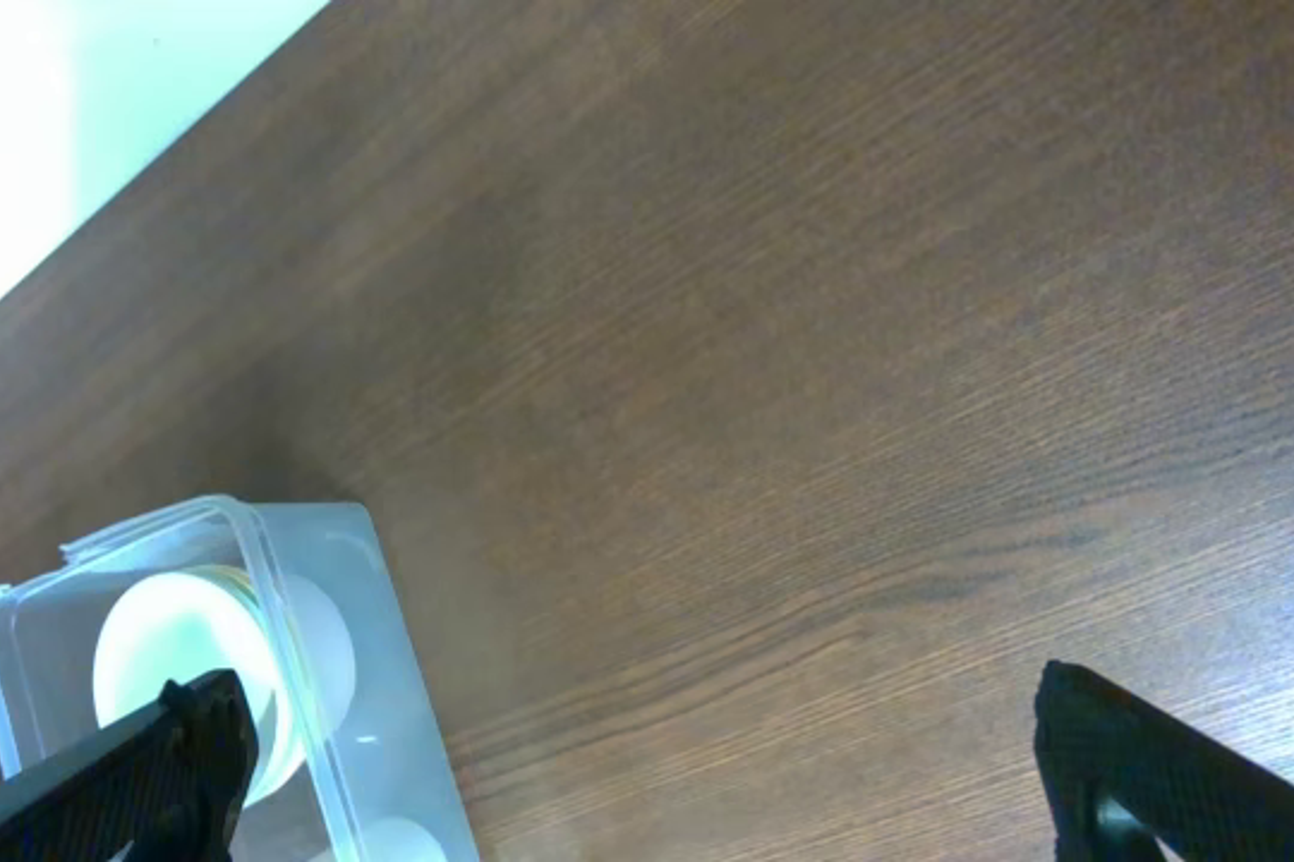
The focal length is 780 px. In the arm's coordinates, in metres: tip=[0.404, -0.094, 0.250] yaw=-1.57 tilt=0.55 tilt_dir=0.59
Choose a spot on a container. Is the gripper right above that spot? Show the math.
Container: pixel (363, 803)
Going straight down, the gripper lands at: (821, 521)
Error right in the image ≈ -0.181 m
Error up in the image ≈ -0.119 m
Image right, in the arm's axes = (cos(yaw), sin(yaw)) = (cos(-1.57), sin(-1.57)) = (0.001, -1.000)
Image up, in the arm's axes = (-sin(yaw), cos(yaw)) = (1.000, 0.001)
Move = error right × image right + error up × image up = -0.181 × (0.001, -1.000) + (-0.119) × (1.000, 0.001) = (-0.119, 0.181) m
Goal = tip + move = (0.404, -0.094) + (-0.119, 0.181) = (0.285, 0.087) m
Length of the move = √((-0.119)² + 0.181²) = 0.217 m
Lined up (within 0.02 m)? 0.217 ≥ 0.02, so no
